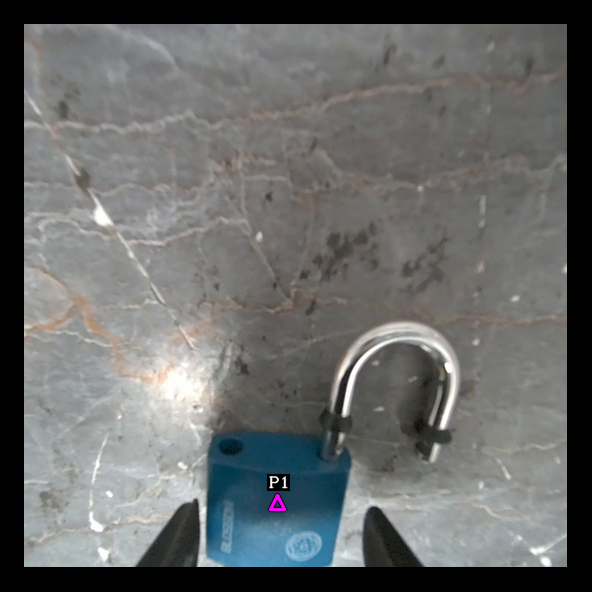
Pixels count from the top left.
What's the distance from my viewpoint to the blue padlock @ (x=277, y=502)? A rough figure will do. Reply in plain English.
The camera's distance to the blue padlock @ (x=277, y=502) comes out to 8 cm.
